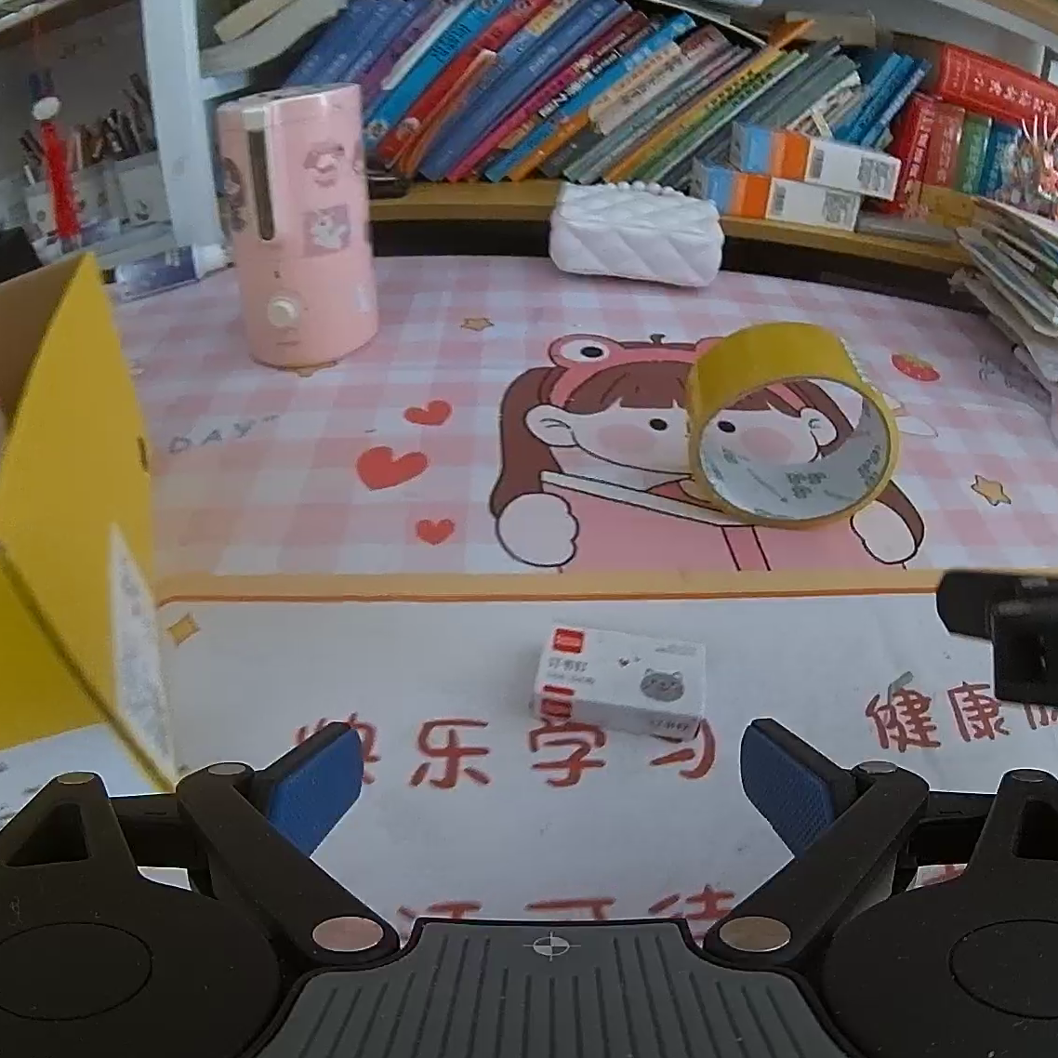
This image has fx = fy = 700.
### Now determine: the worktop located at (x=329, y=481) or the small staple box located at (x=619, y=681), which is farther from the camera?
Looks like the worktop.

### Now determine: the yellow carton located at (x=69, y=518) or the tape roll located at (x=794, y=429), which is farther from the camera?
Looks like the tape roll.

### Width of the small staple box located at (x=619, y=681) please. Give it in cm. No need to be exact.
Best guess: 3 centimetres.

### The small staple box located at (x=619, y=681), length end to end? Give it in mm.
Around 54 millimetres, longest side.

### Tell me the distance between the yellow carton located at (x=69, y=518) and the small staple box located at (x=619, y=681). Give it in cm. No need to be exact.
I'd say 17 centimetres.

